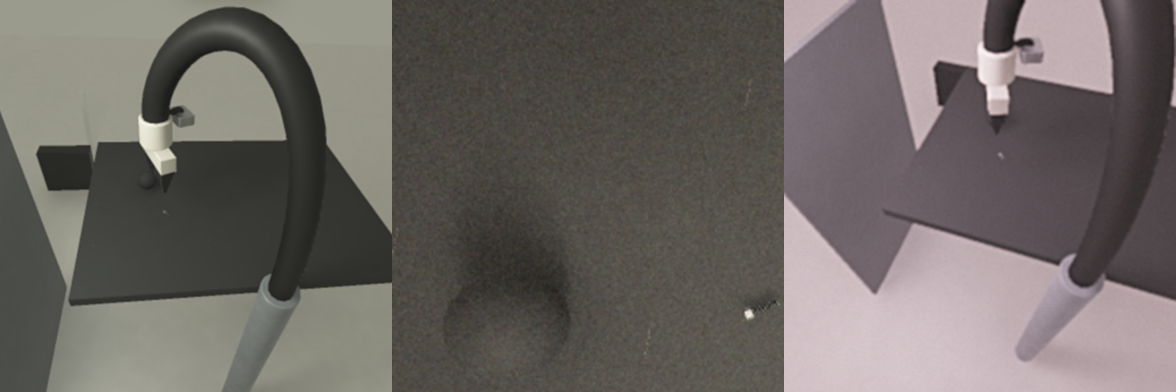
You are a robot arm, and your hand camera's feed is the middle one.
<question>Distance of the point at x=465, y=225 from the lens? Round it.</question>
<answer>Approximately 12 in</answer>
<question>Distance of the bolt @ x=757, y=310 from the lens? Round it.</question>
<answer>Approximately 10 in</answer>
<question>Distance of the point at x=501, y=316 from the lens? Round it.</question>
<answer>Approximately 10 in</answer>
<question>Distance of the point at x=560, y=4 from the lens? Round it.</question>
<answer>Approximately 12 in</answer>
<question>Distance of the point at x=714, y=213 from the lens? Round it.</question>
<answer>Approximately 11 in</answer>
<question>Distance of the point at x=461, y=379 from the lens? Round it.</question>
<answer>Approximately 12 in</answer>
